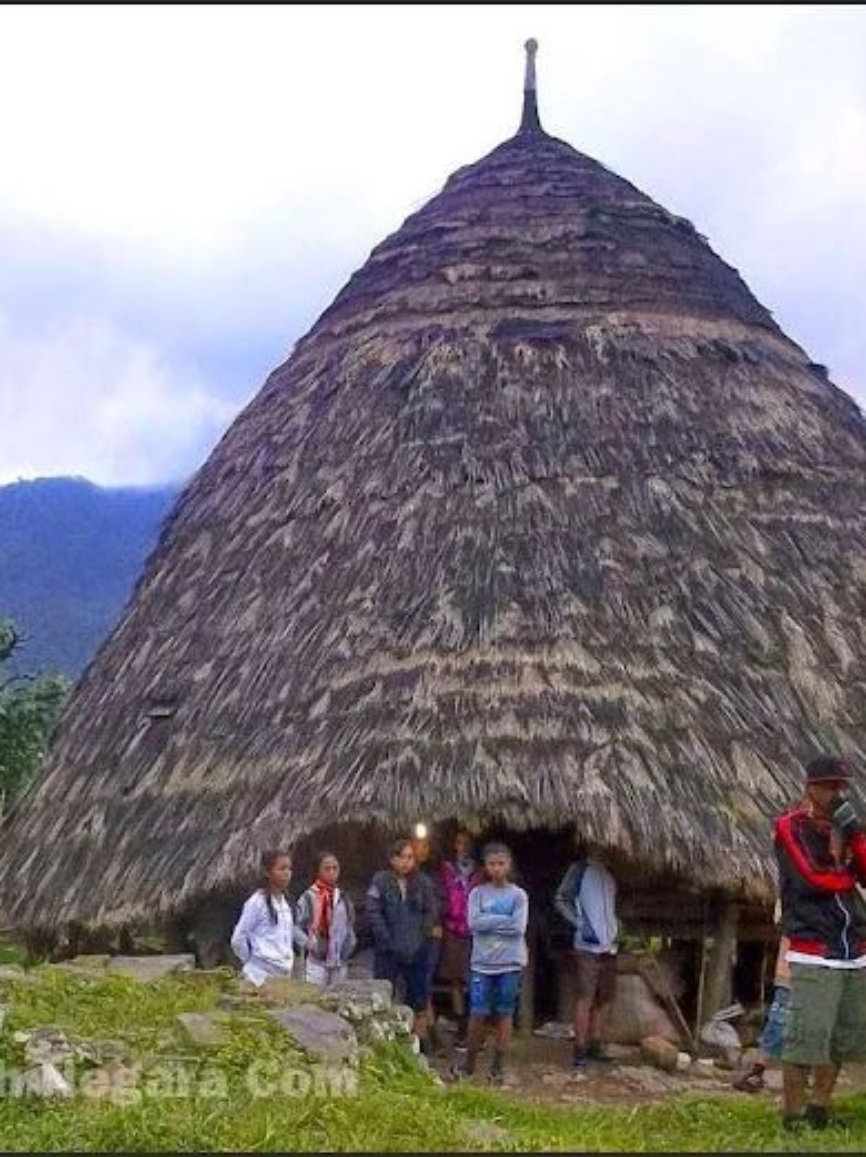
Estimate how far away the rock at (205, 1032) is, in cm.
553.9
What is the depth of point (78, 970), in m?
6.746
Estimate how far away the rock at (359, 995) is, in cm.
657.4
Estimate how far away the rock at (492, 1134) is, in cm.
488.1
